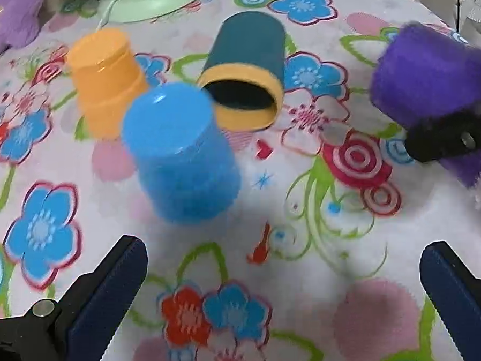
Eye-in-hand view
Prompt: With the camera looking straight north, which compass direction, east or west, leads from the blue cup at [181, 156] toward the orange cup at [106, 81]?
Response: west

Prompt: If the arm picks up the purple cup at [432, 87] and sets it down on the blue cup at [181, 156], is its sideways motion in the image leftward?
Response: yes

Prompt: Switching sharp focus from the purple cup at [432, 87] to the orange cup at [106, 81], should the focus distance move nearer or farther?
Response: farther

Prompt: After mirroring the image top-to-bottom, is the purple cup at [432, 87] on the right or left side?
Response: right

